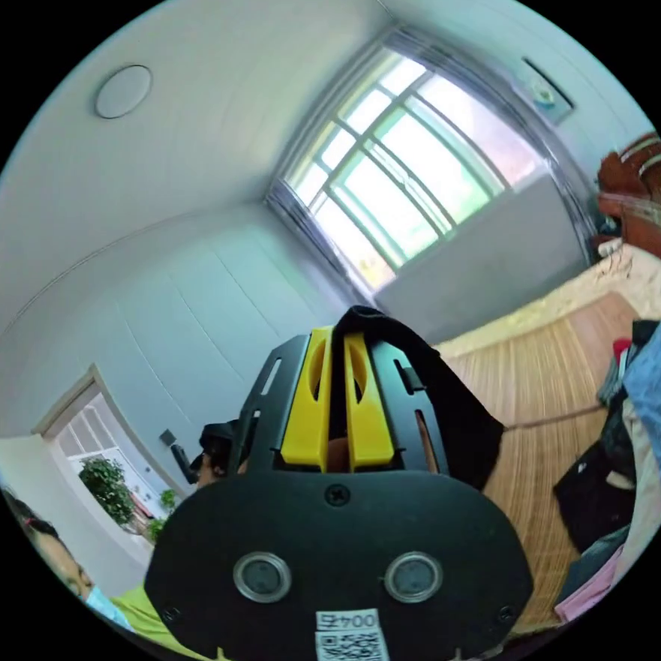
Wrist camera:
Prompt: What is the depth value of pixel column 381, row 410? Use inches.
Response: Roughly 2.8 in.

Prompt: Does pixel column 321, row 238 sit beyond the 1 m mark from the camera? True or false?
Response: True.

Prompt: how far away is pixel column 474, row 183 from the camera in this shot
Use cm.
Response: Roughly 125.8 cm.

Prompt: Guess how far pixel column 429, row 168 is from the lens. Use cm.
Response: Roughly 143.2 cm.

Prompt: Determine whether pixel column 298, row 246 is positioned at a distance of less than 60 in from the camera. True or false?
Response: False.

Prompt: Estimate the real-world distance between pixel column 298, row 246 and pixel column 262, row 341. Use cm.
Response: Roughly 133.3 cm.

